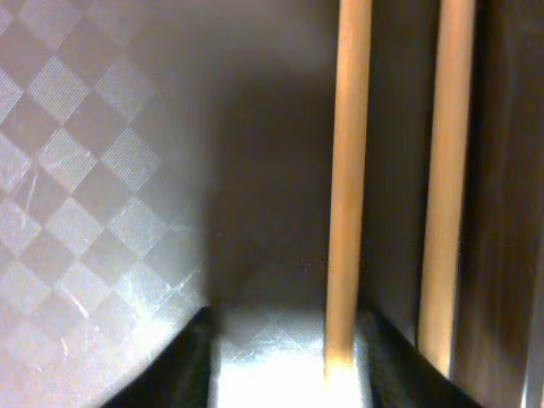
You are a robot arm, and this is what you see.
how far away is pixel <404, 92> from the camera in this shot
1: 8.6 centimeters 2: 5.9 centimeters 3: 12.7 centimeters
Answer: 1: 8.6 centimeters
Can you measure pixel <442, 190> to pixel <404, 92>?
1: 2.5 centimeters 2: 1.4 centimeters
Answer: 1: 2.5 centimeters
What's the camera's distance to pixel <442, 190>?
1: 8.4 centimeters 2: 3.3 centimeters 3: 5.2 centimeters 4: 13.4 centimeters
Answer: 1: 8.4 centimeters
